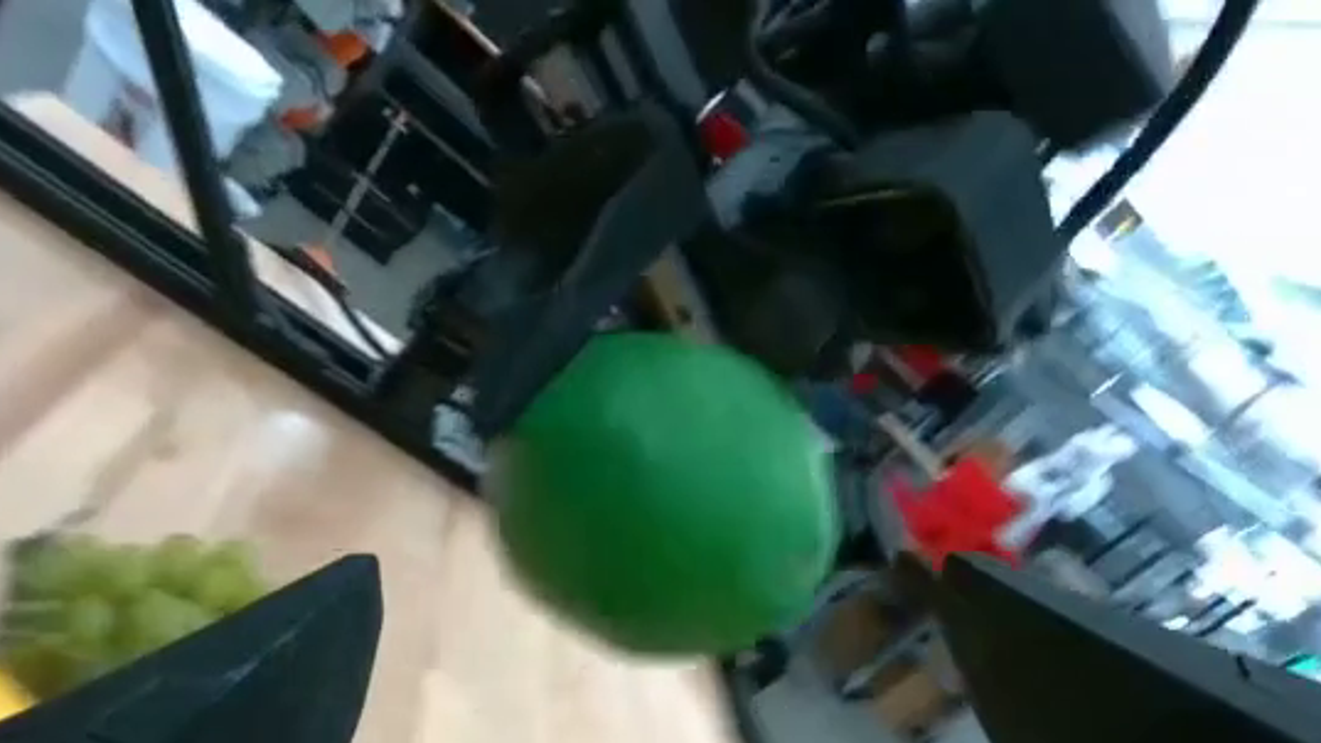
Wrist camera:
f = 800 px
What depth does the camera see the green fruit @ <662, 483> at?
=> 14.5 cm
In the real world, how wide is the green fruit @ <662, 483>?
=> 6.7 cm
